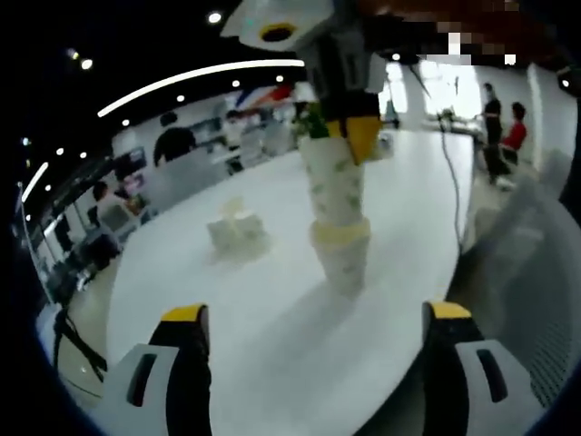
How far off is the white table at <263, 345> from whoever took this picture? I need it in inches. A rough figure will do.
8 inches from the camera.

Give me the depth of point <269, 386>. I need it in inches. A rough figure will do.
Roughly 6 inches from the viewpoint.

Less than 3 inches from the camera: is that where the patterned paper cup at <336, 186> is? Yes or no?
no

depth of point <171, 262>
I need it in inches. A rough figure will do.
Roughly 16 inches from the viewpoint.

Which is further off, point <279, 93> or point <362, 76>?
Point <279, 93>, it's more distant.

Find the distance between point <410, 197> and the camera. I need it in inches. A rough figure will do.
Roughly 17 inches.

